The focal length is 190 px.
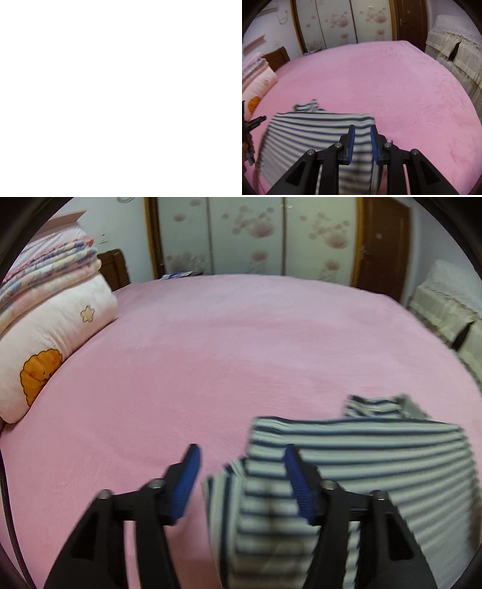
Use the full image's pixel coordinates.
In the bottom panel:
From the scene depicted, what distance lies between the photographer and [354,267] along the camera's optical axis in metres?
1.16

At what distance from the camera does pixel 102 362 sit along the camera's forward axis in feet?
0.94

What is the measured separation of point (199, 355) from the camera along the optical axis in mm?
267

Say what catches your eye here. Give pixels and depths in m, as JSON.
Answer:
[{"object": "fleecy pink sheet", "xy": [241, 348], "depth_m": 0.272}, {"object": "folded striped shirt", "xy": [377, 453], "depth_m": 0.133}]

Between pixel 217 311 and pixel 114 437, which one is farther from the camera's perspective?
pixel 217 311

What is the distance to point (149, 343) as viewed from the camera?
0.31 meters

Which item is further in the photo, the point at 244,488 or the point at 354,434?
the point at 354,434

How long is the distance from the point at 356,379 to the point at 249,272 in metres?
1.73

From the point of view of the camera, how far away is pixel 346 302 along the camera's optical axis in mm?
470

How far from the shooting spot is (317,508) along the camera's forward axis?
0.06 meters

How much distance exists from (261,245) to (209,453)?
5.980ft

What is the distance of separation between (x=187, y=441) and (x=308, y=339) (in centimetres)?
24.9

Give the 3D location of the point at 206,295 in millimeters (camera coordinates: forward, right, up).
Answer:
(524, -110, 346)

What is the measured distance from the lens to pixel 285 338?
0.950ft

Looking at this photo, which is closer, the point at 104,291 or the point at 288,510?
the point at 288,510

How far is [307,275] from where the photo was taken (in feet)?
4.47

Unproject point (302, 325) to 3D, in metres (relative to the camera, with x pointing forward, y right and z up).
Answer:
(0.327, 0.123, 0.151)

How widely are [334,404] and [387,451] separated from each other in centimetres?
8.0
